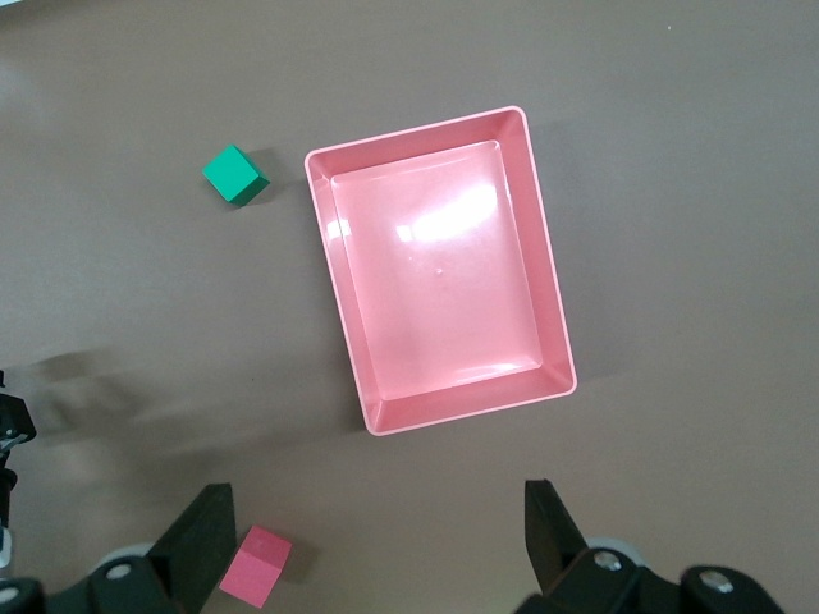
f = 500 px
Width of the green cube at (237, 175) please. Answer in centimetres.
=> roughly 6.4 cm
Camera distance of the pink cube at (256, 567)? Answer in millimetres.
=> roughly 605 mm
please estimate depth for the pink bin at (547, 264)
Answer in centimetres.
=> roughly 54.5 cm
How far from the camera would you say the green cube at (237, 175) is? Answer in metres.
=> roughly 0.576 m
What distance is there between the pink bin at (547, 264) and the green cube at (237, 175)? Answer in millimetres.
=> roughly 369 mm
